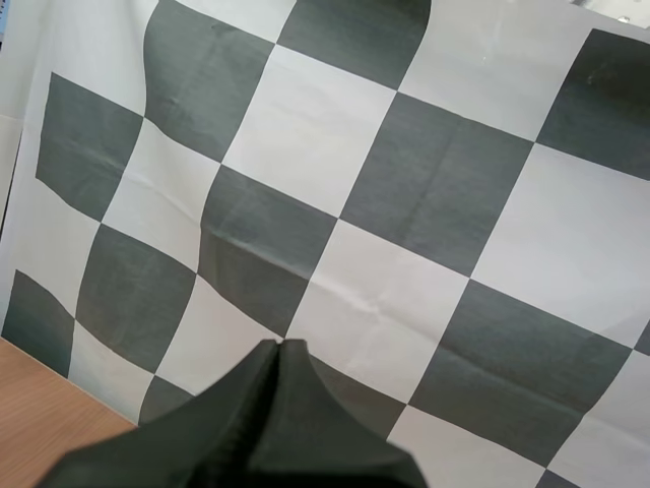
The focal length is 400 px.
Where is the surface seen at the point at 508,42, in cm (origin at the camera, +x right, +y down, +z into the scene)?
(18.3, -20.8, 39.4)

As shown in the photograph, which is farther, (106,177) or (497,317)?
(106,177)

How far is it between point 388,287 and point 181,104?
1.074 ft

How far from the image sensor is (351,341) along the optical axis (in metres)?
0.436

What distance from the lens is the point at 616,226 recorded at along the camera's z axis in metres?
0.367

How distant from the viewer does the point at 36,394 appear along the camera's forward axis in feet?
1.718

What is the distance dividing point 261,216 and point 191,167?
4.35 inches

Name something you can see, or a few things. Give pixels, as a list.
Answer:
- single wedge [276,348]

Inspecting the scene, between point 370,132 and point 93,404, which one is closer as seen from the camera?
point 370,132

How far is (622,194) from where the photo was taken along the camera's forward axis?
14.44 inches

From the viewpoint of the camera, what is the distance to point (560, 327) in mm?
378

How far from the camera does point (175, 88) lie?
0.471 meters

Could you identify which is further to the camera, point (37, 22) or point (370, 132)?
point (37, 22)

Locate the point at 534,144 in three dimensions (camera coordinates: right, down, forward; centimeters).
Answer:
(20.6, -10.2, 38.8)

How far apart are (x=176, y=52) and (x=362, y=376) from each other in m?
0.436

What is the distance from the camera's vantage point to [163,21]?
1.519 ft

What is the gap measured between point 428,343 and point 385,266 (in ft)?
0.301

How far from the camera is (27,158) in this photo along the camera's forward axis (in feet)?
1.822
